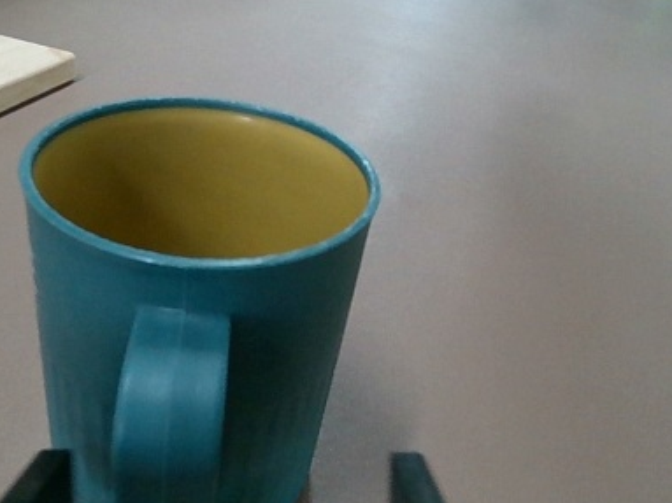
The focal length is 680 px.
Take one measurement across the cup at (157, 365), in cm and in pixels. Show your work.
Actual size ≈ 7.0 cm
Endpoints: (45, 379), (341, 344)
Size in pixels = sqrt((341 - 45)^2 + (379 - 344)^2) = 298 px
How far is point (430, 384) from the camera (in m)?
0.239
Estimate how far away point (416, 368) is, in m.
0.245
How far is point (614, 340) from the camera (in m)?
0.275
